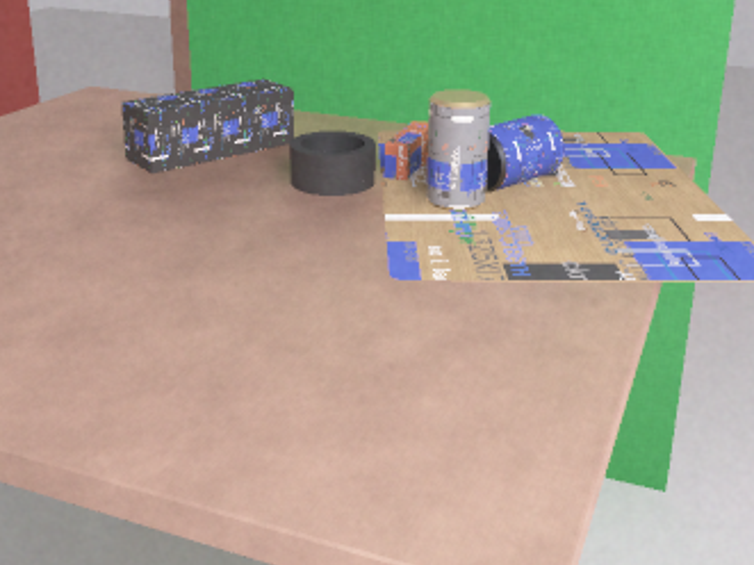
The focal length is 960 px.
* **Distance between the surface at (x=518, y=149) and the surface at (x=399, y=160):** 14.4 centimeters
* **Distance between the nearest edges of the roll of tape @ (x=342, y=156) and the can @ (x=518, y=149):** 9.8 centimeters
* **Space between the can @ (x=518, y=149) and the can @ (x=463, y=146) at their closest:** 1.0 centimeters
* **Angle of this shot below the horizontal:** 25 degrees
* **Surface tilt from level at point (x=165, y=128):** 90 degrees
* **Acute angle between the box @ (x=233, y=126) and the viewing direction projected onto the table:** 50 degrees
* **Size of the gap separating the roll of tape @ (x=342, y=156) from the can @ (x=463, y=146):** 7.2 centimeters
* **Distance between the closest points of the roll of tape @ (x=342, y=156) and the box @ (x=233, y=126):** 10.5 centimeters
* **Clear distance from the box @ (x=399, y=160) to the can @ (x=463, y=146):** 5.5 centimeters
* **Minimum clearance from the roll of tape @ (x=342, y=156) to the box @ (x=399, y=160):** 1.3 centimeters
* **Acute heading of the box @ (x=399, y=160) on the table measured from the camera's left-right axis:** 70 degrees
